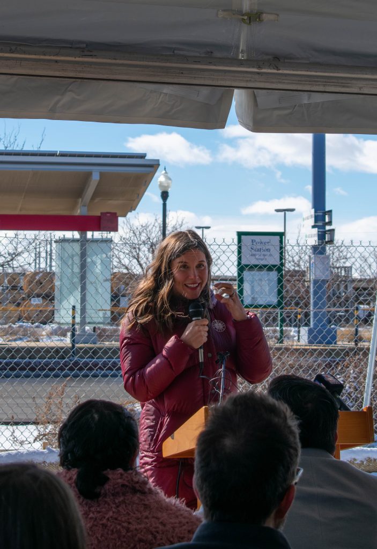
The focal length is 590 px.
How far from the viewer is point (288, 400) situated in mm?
2164

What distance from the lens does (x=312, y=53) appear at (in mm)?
2775

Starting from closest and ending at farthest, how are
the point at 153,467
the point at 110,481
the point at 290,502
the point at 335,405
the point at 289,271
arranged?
1. the point at 290,502
2. the point at 110,481
3. the point at 335,405
4. the point at 153,467
5. the point at 289,271

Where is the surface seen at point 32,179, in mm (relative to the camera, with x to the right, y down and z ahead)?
(-3150, -1921, 11883)

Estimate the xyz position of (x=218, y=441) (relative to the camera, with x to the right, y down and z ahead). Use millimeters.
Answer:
(73, 408, 1437)

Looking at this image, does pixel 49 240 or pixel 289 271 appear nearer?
pixel 49 240

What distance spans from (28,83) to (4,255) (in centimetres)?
476

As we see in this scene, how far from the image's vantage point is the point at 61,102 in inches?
112

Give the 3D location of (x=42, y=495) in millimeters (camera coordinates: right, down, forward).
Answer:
(-280, 425, 1130)

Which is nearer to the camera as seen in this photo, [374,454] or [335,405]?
[335,405]

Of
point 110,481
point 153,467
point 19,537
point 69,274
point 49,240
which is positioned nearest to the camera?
point 19,537

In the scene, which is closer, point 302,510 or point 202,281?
point 302,510

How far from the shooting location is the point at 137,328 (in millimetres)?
3105

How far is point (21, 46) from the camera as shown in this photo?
254cm

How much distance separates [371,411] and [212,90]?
1.74 metres

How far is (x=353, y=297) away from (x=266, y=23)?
4.56 m

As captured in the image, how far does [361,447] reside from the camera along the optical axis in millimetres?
5953

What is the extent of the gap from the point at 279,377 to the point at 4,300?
8.29 m

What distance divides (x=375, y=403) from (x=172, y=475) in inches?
165

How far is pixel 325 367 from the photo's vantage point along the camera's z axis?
7.20 m

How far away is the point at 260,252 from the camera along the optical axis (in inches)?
223

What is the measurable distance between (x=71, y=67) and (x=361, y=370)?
5545 mm

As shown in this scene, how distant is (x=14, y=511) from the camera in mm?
1104
